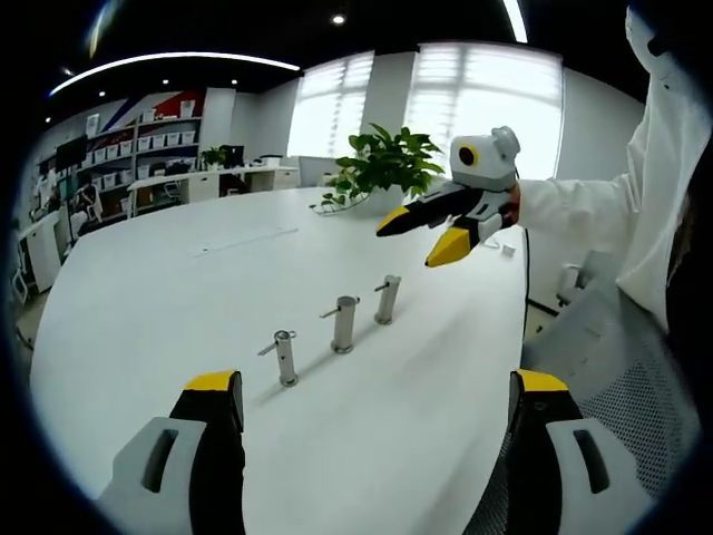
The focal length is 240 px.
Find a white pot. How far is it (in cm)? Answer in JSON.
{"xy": [382, 201], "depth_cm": 85.4}
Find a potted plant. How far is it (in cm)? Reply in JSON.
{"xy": [390, 167], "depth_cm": 79.7}
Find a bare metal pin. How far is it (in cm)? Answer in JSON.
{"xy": [345, 309], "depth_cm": 22.8}
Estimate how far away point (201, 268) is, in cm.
35.4
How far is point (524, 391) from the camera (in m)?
0.075
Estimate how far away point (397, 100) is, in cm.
231.2
